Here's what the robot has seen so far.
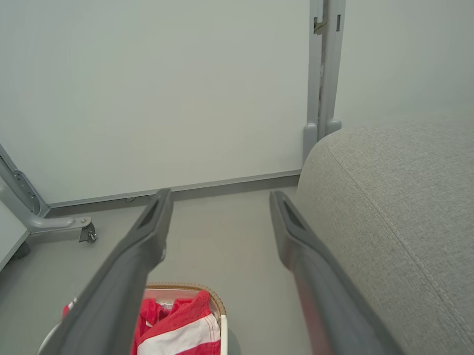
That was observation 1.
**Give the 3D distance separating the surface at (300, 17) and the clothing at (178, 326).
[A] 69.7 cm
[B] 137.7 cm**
[A] 69.7 cm

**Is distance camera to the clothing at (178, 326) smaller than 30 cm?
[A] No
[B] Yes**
[A] No

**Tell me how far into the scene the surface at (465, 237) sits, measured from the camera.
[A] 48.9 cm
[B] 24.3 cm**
[B] 24.3 cm

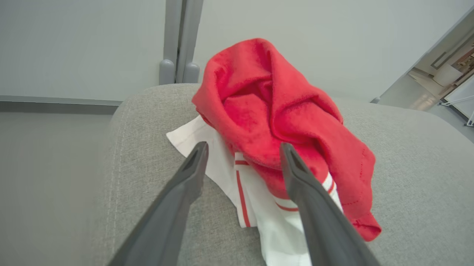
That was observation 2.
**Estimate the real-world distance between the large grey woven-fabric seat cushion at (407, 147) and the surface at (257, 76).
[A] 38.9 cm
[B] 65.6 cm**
[A] 38.9 cm

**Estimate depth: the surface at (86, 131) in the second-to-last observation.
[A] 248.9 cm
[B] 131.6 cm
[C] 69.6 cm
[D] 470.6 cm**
[C] 69.6 cm

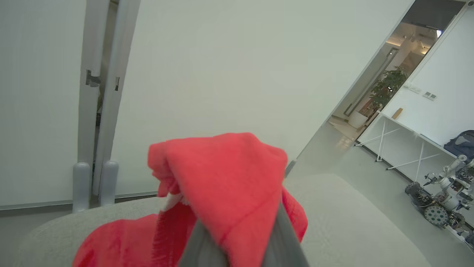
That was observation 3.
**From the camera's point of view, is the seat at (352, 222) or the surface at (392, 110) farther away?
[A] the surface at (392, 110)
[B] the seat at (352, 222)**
[A] the surface at (392, 110)

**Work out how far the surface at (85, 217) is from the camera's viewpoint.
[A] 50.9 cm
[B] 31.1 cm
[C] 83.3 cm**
[B] 31.1 cm

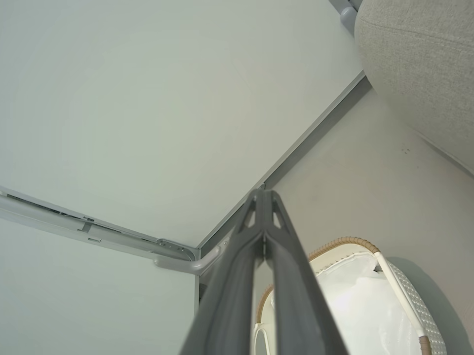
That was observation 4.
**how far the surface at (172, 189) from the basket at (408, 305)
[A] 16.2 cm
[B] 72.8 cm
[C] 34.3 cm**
[B] 72.8 cm

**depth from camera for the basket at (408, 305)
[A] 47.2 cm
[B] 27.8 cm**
[B] 27.8 cm

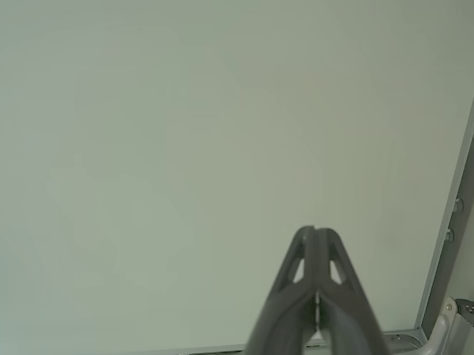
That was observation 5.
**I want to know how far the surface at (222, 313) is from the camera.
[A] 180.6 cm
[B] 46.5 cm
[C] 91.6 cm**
[C] 91.6 cm

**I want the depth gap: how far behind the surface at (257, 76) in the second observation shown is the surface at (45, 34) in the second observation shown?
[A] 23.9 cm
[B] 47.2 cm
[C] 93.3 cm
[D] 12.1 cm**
[A] 23.9 cm

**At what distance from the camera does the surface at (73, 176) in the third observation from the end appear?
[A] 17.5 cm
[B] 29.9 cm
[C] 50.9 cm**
[C] 50.9 cm

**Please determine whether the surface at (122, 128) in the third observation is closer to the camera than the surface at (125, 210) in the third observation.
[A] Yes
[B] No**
[B] No

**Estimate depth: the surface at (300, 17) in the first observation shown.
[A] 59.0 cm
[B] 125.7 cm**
[A] 59.0 cm

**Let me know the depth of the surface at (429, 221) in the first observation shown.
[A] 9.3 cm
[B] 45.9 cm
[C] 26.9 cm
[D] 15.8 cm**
[C] 26.9 cm

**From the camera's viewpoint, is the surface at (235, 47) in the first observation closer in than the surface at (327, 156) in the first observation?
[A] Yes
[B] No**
[B] No

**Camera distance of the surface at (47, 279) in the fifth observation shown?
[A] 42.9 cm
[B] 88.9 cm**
[B] 88.9 cm

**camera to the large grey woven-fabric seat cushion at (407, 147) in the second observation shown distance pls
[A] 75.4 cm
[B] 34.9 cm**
[B] 34.9 cm

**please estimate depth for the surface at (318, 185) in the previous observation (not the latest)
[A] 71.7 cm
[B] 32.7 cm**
[A] 71.7 cm

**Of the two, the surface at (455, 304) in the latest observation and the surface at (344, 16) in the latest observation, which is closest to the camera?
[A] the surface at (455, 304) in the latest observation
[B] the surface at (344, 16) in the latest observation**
[B] the surface at (344, 16) in the latest observation

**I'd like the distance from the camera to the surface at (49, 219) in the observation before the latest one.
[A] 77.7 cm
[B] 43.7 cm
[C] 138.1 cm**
[A] 77.7 cm

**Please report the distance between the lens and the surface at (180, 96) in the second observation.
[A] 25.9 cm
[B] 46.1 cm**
[A] 25.9 cm

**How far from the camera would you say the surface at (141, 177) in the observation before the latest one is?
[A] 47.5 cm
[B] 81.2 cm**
[B] 81.2 cm

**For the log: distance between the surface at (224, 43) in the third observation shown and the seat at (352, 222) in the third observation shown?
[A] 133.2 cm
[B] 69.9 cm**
[B] 69.9 cm

